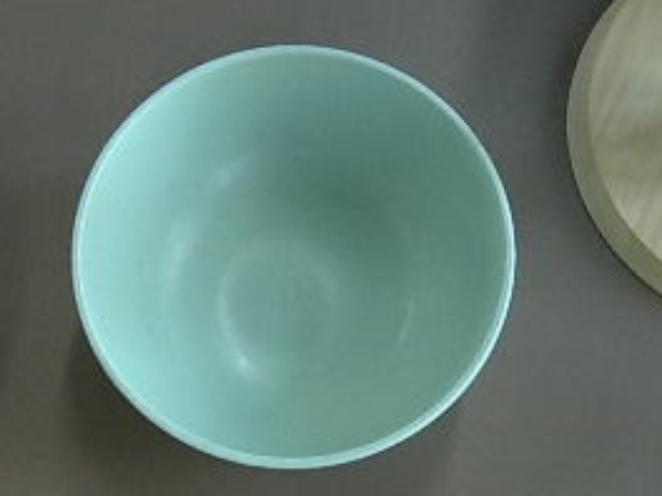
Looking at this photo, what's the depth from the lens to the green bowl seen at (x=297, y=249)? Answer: roughly 397 millimeters
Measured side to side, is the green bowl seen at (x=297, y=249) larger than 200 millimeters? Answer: no
